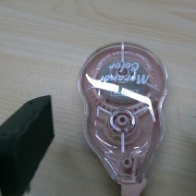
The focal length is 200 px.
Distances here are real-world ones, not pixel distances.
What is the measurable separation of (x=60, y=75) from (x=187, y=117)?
8.5cm

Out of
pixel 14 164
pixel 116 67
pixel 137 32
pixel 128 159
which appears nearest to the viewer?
pixel 14 164

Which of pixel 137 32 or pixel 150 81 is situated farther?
pixel 137 32

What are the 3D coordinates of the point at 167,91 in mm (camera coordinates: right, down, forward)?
(44, -4, 123)

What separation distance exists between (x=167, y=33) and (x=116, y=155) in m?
0.101

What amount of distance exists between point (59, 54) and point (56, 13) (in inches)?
1.85

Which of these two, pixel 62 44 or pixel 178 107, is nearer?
pixel 178 107

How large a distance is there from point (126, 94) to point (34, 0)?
0.440 feet

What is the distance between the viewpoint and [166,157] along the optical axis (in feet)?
0.342

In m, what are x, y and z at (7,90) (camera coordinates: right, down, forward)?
(-0.059, -0.005, 0.134)

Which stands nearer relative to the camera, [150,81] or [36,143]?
[36,143]

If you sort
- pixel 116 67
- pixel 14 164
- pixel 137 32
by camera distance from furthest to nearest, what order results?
pixel 137 32 > pixel 116 67 > pixel 14 164

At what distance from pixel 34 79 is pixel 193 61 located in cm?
10.8

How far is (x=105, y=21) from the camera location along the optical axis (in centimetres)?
15.9

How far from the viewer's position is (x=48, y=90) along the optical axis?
0.132 metres

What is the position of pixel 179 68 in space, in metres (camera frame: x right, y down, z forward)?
(0.054, -0.019, 0.130)

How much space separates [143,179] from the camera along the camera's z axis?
89 mm

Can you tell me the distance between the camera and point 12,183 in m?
0.064

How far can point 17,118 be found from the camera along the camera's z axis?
7.3cm

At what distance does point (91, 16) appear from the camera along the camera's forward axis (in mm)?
163

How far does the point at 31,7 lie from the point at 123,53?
0.106m

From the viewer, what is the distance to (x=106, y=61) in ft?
0.386

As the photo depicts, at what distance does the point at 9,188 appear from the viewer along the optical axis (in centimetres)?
6.5
